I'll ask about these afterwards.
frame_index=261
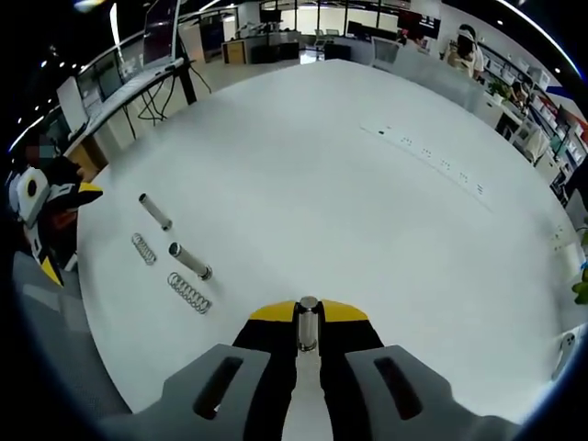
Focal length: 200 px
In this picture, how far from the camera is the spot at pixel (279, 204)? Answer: 22.4 cm
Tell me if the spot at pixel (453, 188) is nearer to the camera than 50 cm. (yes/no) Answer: yes
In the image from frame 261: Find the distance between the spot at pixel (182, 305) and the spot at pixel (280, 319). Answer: 13.6 cm
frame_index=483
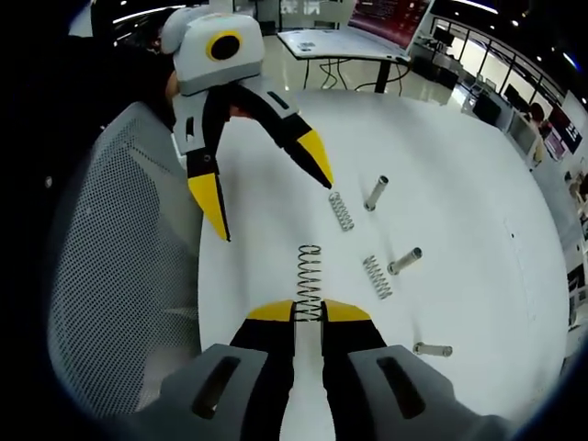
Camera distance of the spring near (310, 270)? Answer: 21.0 cm
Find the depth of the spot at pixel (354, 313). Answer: 8.9 cm
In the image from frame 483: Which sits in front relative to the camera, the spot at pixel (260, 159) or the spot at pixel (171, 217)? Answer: the spot at pixel (171, 217)
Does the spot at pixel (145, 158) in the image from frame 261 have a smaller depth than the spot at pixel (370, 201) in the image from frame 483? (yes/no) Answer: no
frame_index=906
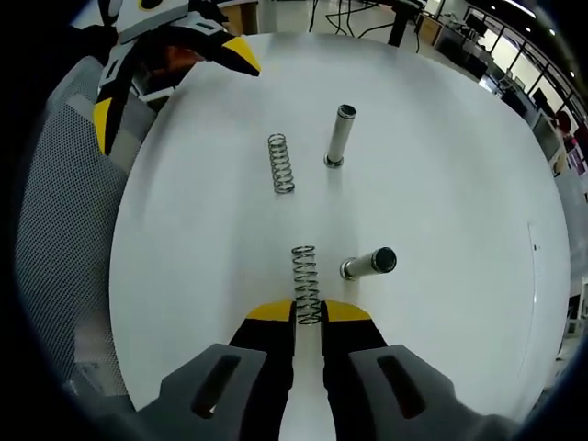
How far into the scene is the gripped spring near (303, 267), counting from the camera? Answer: 12.9 cm
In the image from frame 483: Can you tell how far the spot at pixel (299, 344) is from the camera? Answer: 17.0 cm
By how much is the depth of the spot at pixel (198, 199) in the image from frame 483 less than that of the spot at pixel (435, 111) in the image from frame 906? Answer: 8.1 cm
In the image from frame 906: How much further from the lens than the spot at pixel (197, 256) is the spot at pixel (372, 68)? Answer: 9.7 cm
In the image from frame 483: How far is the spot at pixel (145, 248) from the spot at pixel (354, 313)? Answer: 23.3 cm
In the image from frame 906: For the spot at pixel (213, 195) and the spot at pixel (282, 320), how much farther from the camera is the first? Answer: 6.2 cm
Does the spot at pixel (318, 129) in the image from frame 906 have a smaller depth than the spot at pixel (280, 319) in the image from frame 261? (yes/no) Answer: no
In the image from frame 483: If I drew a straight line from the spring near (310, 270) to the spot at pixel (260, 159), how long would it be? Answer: 19.1 cm
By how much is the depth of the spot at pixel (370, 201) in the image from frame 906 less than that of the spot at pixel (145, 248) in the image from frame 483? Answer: 3.0 cm
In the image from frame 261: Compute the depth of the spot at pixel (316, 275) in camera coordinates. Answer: 17.7 cm
